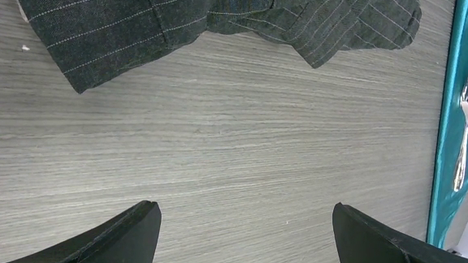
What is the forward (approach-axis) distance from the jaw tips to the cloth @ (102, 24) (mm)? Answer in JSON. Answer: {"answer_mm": 57}
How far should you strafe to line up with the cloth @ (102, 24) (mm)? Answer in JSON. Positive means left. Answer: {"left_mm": 62}
